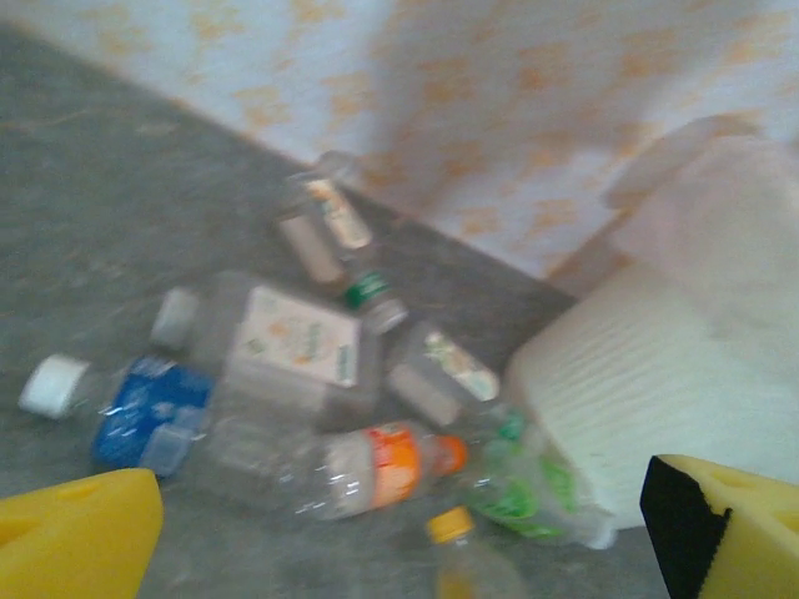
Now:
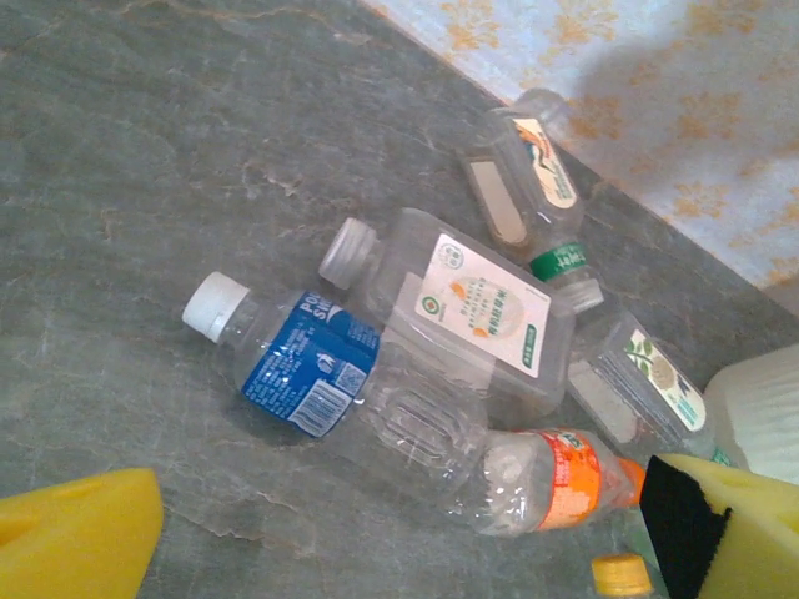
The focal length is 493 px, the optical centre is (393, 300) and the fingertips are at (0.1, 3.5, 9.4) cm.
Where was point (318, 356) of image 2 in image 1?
[153, 408]
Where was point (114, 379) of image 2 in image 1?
out of view
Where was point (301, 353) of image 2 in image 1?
[138, 409]
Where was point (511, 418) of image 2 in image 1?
[338, 423]
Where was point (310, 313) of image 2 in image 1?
[142, 374]
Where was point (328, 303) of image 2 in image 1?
[161, 363]
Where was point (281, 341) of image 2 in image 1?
[118, 403]
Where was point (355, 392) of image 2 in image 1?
[192, 430]
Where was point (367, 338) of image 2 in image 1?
[198, 384]
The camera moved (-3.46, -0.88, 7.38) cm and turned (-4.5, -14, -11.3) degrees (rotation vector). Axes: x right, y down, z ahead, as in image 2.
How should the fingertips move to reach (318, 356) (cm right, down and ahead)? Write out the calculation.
Same point in image 1: (153, 408)
Lens distortion: small
Without the rotation = (153, 408) rotated by (4.5, 14, 11.3) degrees = (279, 328)
Parallax in x = 279 − 318 = -39 px
Pixels from centre = 279 − 393 = -114 px
Depth = (focal length × move right − pixels from centre × move ahead) ÷ parallax = (493 × (-3.46) − (-114) × 7.38) ÷ (-39) = (-1705.78 − (-841.32)) ÷ (-39) = -864.46 ÷ (-39) = 22.2 cm
Right of the camera = (x − centre x) × depth ÷ focal length = (318 − 393) × 22.2 ÷ 493 = -3.4 cm
Down from the camera = (y − centre y) × depth ÷ focal length = (356 − 300) × 22.2 ÷ 493 = 2.5 cm
From the fingertips = (right, down, depth) − fingertips = (-3.4, 2.5, 22.2) − (0.1, 3.5, 9.4) = (-3.5, -1.0, 12.8) cm
Would closing now pinch that exact spot? no
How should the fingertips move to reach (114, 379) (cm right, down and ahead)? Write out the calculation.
Same point in image 1: out of view, so can't triangulate
Depth ≈ 24.2 cm
Right of the camera ≈ -13.9 cm
Down from the camera ≈ 3.9 cm
From the fingertips = (right, down, depth) − fingertips = (-13.9, 3.9, 24.2) − (0.1, 3.5, 9.4) = (-14.0, 0.4, 14.8) cm
Would closing now pinch that exact spot? no
